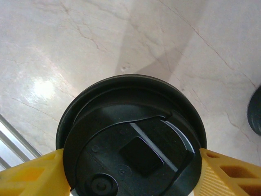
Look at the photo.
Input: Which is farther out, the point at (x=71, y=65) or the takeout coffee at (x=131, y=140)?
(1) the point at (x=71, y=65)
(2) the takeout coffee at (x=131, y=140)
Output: 1
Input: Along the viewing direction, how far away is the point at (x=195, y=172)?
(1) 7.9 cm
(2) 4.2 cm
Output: 1
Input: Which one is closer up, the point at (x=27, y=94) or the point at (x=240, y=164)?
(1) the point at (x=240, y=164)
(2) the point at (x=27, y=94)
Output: 1
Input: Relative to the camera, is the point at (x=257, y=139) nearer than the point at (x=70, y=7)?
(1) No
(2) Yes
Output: 1
